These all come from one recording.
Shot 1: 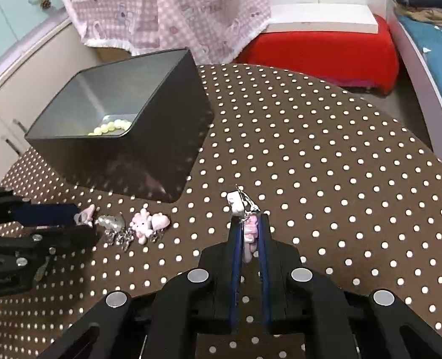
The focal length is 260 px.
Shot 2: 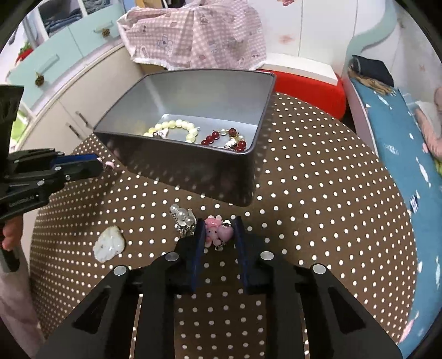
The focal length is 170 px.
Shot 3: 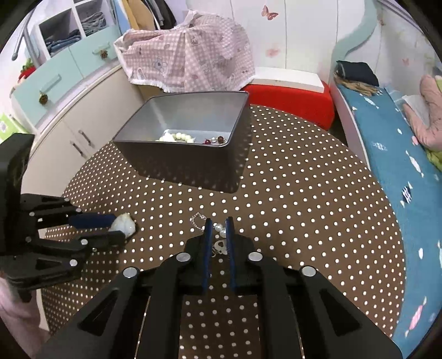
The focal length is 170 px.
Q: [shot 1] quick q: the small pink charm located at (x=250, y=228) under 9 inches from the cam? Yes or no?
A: yes
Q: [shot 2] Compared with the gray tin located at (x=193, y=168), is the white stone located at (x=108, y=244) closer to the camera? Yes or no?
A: no
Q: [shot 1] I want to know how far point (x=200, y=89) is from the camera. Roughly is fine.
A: The depth is 8 inches.
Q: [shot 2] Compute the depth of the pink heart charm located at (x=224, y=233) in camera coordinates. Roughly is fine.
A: Somewhere near 5 inches.
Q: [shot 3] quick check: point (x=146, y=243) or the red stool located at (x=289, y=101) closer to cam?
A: Point (x=146, y=243) is closer to the camera.
